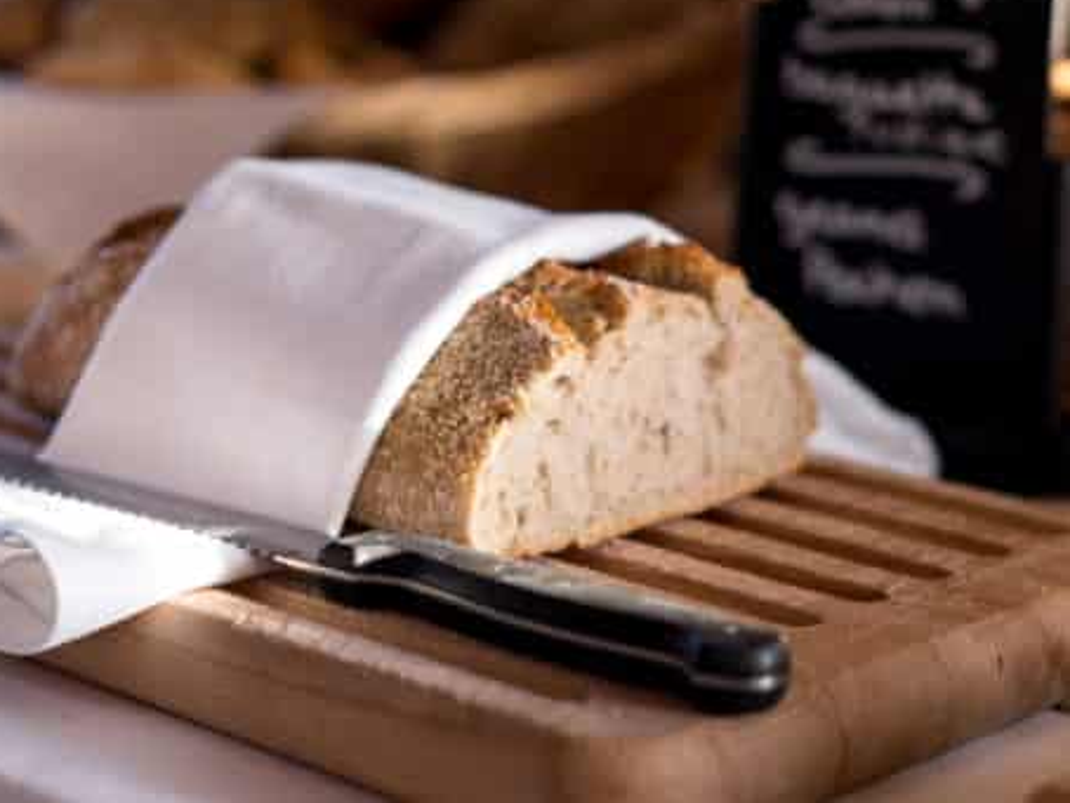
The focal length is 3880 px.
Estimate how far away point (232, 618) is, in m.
0.899
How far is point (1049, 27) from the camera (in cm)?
116.8
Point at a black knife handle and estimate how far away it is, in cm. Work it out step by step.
Location: (564, 618)
Edge pixels: (324, 552), (786, 679)
Apparent span = sqrt((786 - 324)^2 + (679 - 552)^2) = 479 px
Actual span: about 10.8 cm
Distance = focal length * actual span / apparent span = 3880 * 10.8 / 479 = 87.5 cm
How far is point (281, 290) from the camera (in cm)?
100.2
